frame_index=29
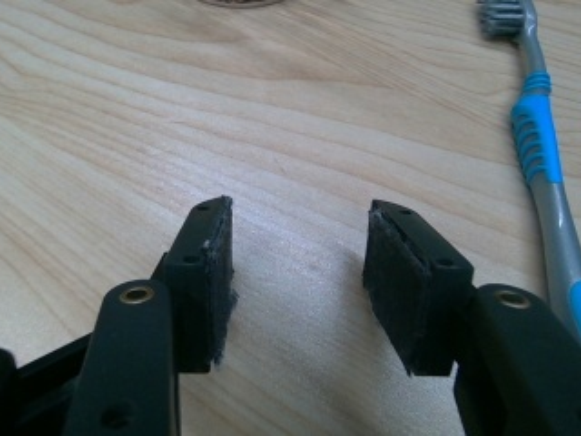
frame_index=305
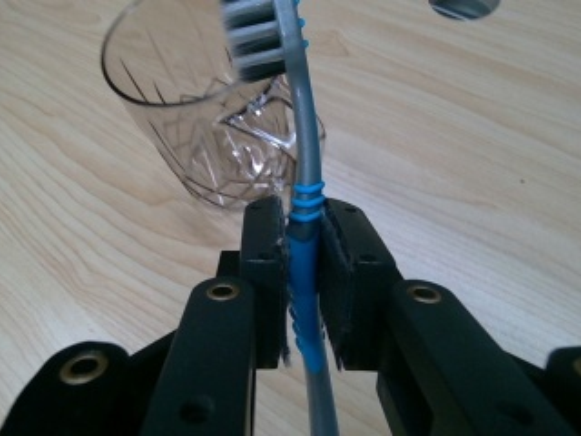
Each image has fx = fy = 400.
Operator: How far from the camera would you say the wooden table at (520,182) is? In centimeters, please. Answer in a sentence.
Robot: I'd estimate 23.1 cm.
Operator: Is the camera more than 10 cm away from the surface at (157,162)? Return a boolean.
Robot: true
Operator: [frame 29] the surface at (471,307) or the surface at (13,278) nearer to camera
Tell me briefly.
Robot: Going with the surface at (471,307).
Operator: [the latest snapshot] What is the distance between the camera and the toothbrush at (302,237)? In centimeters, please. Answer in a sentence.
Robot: The camera is 9.4 cm from the toothbrush at (302,237).
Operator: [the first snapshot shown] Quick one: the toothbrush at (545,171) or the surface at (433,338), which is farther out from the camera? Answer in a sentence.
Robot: The toothbrush at (545,171) is further away.
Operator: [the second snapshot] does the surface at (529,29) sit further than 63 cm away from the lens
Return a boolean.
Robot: false
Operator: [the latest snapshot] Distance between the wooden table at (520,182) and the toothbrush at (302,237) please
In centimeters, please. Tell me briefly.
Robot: Around 18.9 cm.
